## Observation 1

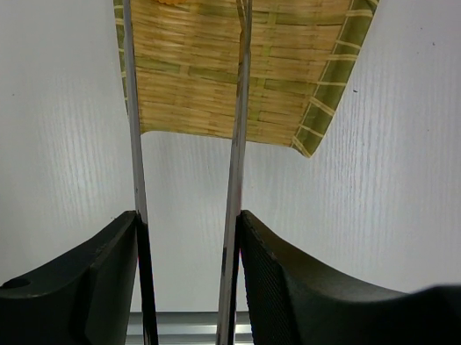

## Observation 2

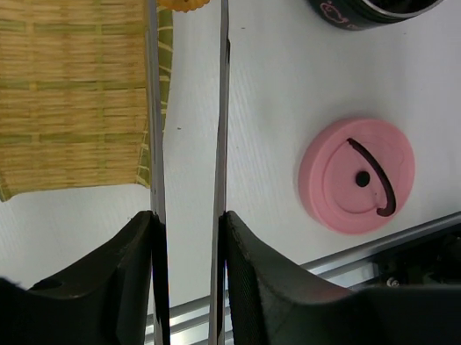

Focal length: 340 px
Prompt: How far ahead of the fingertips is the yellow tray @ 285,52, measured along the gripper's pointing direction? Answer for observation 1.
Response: 12.9 cm

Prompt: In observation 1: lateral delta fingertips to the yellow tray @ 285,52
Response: right 6.5 cm

